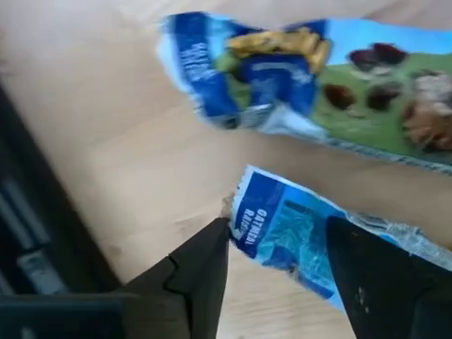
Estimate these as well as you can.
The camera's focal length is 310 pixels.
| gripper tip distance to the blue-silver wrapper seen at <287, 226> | 9 millimeters |
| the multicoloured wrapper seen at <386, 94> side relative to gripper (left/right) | right |
